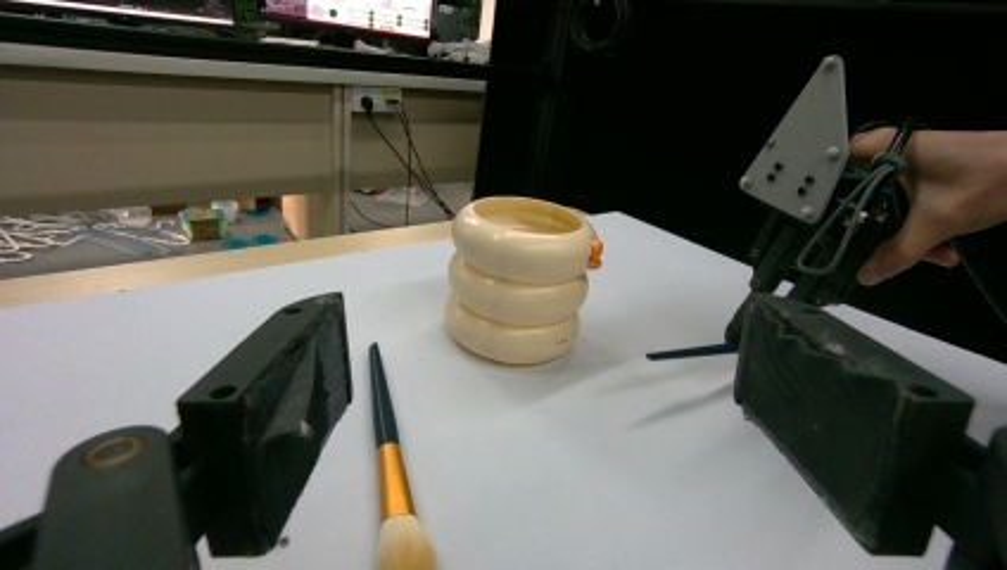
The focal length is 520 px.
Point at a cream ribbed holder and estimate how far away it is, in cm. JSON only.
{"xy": [526, 255], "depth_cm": 32.6}
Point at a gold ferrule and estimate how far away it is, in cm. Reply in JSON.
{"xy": [397, 497], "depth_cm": 24.4}
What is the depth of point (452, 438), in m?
0.297
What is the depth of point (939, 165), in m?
0.291
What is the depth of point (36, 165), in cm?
125.5
